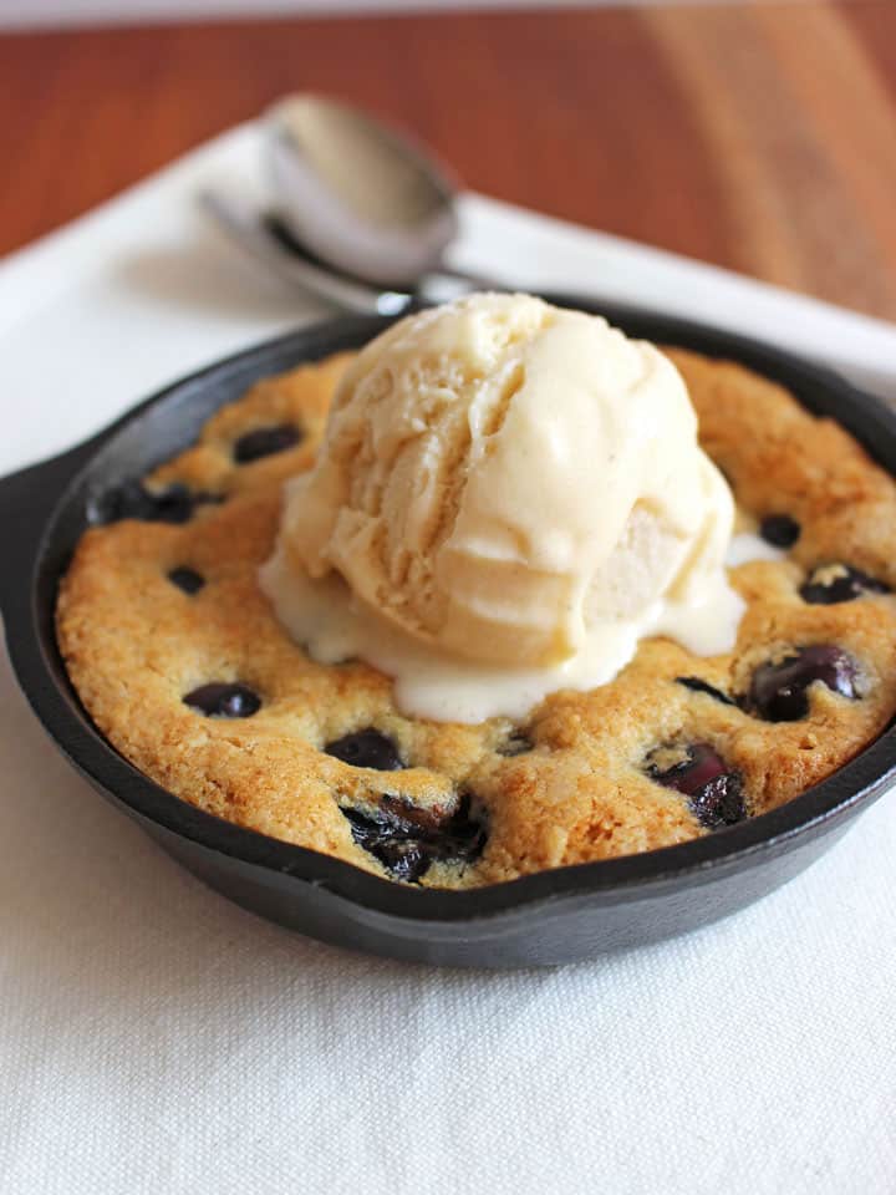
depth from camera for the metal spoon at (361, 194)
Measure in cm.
41.7

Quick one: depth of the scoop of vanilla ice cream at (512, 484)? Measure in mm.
274

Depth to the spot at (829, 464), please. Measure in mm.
313

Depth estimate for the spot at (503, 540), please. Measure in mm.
276

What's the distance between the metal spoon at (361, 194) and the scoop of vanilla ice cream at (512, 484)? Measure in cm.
16.0

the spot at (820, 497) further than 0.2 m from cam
yes

